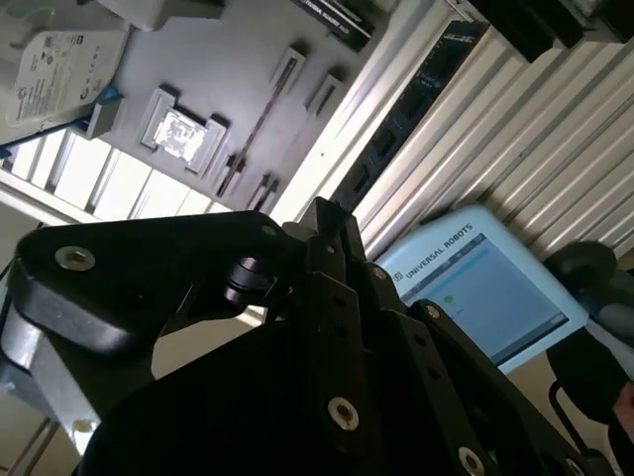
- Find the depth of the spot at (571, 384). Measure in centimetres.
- 107.0 cm.
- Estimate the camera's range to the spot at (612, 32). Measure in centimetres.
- 16.4 cm.
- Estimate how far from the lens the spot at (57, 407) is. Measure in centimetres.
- 6.6 cm.
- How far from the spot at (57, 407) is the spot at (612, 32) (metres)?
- 0.227 m.
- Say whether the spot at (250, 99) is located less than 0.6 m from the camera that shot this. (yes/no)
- Yes.
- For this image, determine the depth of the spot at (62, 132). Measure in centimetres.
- 35.3 cm.
